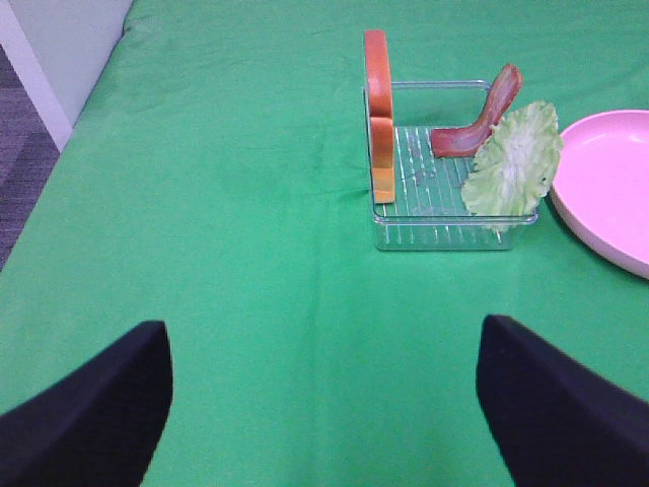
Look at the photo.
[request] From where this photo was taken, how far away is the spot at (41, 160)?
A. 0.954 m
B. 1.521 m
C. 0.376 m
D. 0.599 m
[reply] B.
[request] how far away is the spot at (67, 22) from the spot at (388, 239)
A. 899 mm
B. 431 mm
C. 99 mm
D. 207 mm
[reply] B.
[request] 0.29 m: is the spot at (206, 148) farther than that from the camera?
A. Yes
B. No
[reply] A.
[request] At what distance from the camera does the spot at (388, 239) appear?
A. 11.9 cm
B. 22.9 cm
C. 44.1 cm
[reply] C.
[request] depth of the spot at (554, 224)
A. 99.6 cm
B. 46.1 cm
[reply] B.
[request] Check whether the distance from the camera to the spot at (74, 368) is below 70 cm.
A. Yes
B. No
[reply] A.
